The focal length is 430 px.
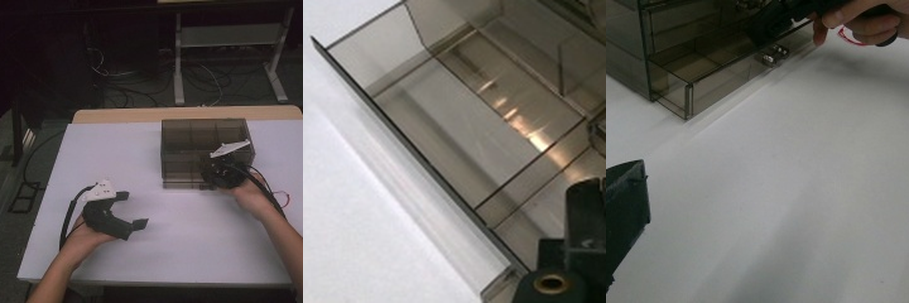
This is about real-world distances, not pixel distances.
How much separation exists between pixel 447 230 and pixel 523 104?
53 millimetres

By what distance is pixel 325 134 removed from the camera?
0.178m

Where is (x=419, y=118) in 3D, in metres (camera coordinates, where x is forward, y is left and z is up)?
(0.170, 0.012, 0.012)

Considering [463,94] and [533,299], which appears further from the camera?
[463,94]

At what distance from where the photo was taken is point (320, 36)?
8.21 inches

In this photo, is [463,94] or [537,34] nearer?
[537,34]

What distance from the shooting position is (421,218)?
0.147 m

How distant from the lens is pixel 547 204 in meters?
0.136

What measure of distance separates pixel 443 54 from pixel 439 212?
68 mm

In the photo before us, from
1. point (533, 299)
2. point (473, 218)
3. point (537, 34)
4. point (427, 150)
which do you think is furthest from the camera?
point (427, 150)

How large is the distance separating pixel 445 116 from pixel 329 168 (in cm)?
4.5

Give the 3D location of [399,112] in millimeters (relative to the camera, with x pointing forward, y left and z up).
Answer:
(174, 19, 14)

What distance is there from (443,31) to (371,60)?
38 millimetres

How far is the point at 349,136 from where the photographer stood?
0.571 ft

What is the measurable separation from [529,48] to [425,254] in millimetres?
71

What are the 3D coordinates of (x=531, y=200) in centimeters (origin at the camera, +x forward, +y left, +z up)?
(13.9, -2.5, -1.6)

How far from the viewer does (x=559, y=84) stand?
0.107 meters

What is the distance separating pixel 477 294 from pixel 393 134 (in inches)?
2.71

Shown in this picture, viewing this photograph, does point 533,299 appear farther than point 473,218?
No

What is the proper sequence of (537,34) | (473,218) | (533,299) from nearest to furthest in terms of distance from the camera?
(533,299), (537,34), (473,218)

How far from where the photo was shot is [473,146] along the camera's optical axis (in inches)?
6.15

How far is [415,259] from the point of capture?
14.0 cm

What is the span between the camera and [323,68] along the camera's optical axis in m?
0.197
